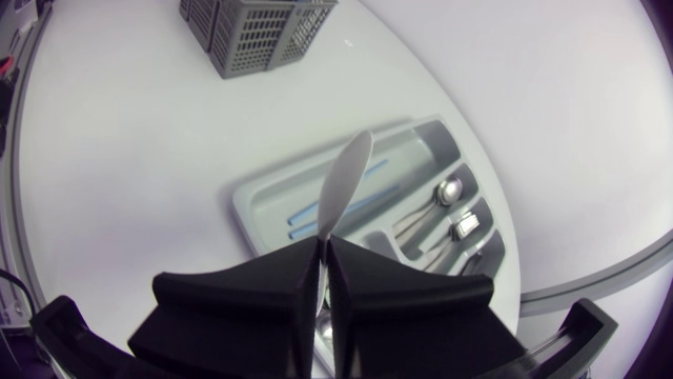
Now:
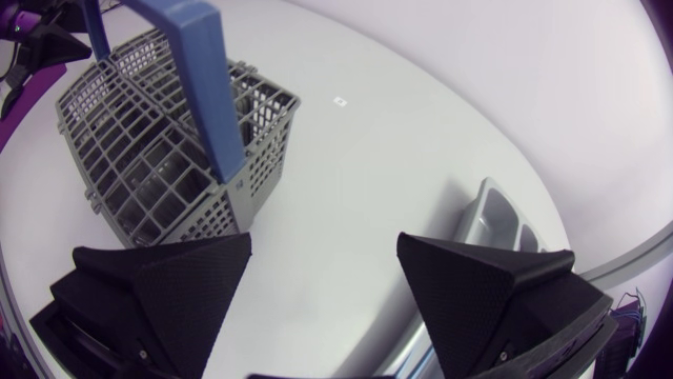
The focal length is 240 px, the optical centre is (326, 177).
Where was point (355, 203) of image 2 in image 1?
[334, 86]
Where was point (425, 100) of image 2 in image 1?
[413, 76]
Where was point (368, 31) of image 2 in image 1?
[391, 25]
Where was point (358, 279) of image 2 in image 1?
[317, 119]
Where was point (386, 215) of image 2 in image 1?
[353, 102]
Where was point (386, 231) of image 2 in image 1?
[349, 109]
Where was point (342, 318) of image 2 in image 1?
[295, 133]
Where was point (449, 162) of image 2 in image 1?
[415, 111]
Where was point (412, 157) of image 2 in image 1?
[386, 91]
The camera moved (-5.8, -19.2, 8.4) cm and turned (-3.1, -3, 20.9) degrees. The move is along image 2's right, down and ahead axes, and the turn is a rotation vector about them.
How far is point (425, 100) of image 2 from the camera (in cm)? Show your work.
In image 1: (413, 76)
Lens distortion: too large to triangulate
Estimated depth: about 41.3 cm
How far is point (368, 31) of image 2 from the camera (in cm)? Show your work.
In image 1: (391, 25)
Lens distortion: too large to triangulate
Estimated depth: about 49.9 cm
